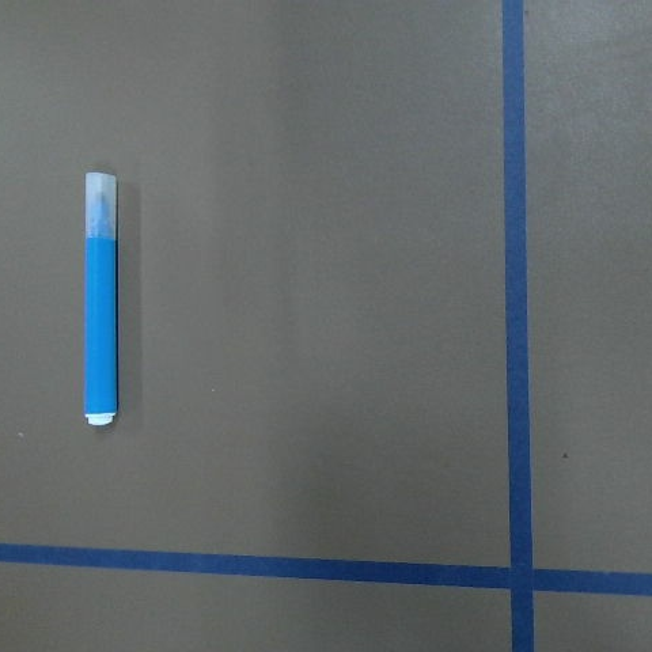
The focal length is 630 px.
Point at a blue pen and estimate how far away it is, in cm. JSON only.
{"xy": [101, 359], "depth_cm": 32.9}
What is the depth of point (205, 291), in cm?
33.2
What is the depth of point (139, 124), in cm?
34.5
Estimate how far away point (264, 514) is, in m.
0.318
